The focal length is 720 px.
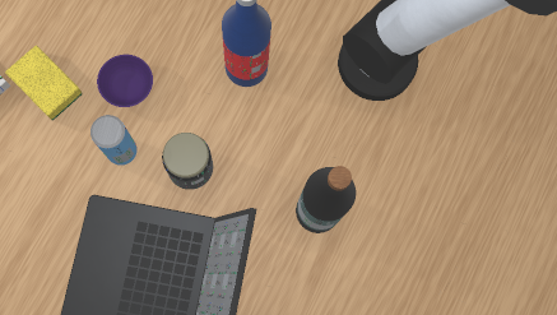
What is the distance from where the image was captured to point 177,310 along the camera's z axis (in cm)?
117.2

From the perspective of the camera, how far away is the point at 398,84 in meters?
1.250

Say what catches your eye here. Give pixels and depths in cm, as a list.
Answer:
- jar (188, 161): 113.3 cm
- bottle (325, 199): 100.6 cm

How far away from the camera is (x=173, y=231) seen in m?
1.199

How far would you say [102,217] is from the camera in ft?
3.938

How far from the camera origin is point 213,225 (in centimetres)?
120.5

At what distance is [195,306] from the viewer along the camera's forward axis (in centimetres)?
117.5

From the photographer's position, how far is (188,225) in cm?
120.4

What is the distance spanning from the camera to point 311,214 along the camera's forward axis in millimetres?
1073
